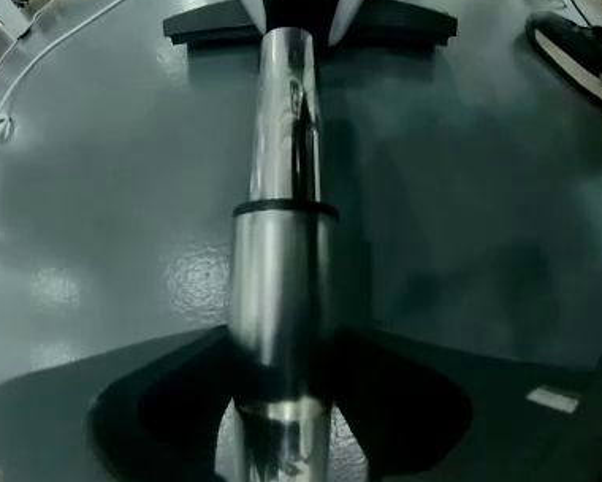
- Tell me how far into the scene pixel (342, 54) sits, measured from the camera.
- 6.9 in
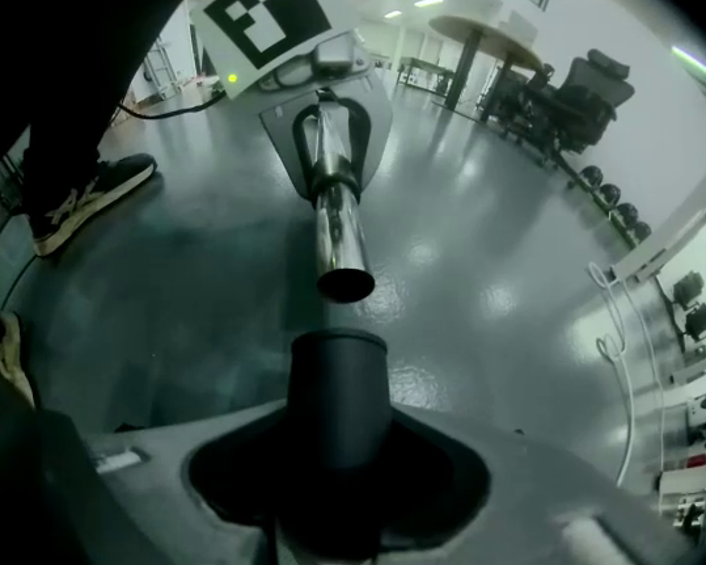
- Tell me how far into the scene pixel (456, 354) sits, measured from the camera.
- 6.1 in
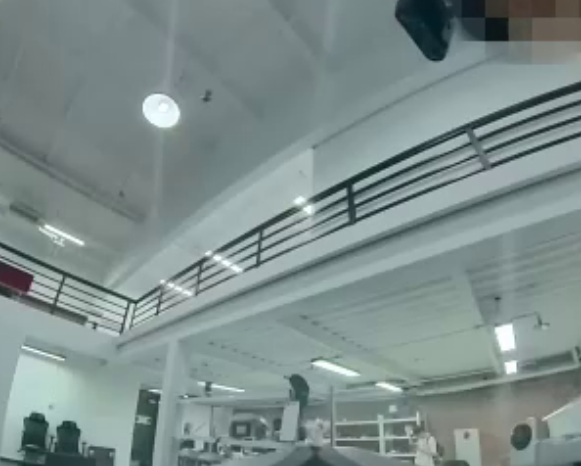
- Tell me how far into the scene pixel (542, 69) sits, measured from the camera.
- 101.5 in
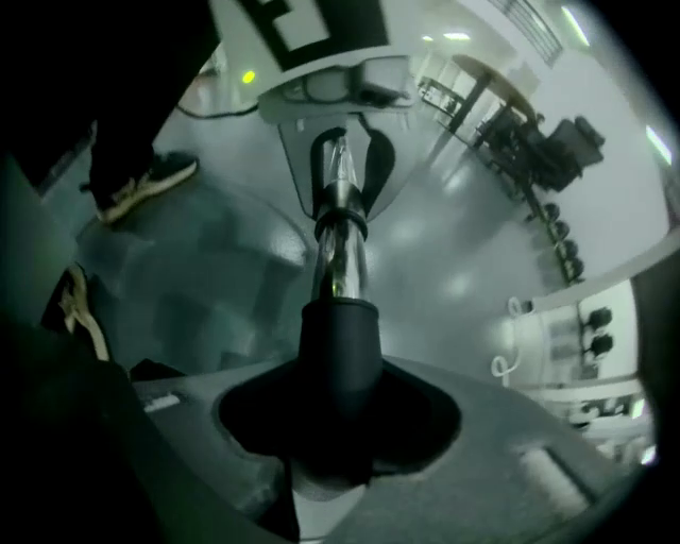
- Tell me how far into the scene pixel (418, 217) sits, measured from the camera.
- 14.4 in
